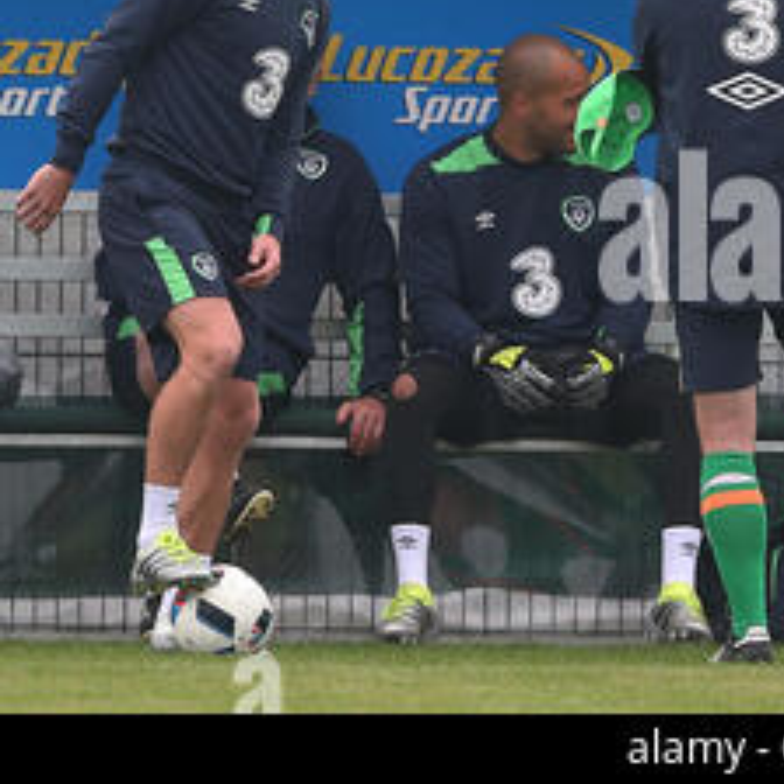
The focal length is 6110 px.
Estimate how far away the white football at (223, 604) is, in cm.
1420.3
